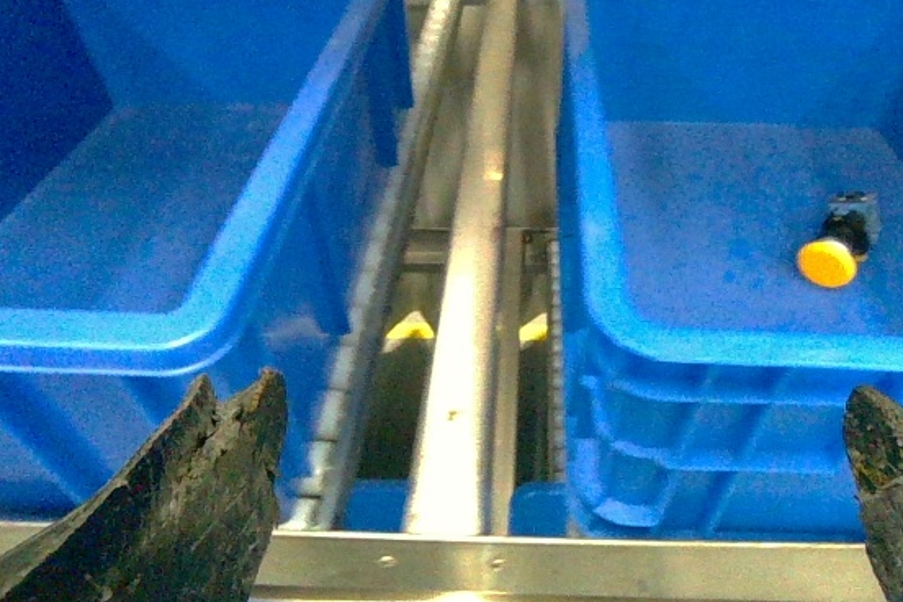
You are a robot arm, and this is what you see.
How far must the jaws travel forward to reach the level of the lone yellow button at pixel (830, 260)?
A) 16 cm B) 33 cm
B
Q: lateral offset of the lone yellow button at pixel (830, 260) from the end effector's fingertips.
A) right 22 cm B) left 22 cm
A
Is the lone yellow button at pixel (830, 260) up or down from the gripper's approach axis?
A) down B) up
A
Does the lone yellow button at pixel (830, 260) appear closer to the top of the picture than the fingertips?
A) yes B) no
A
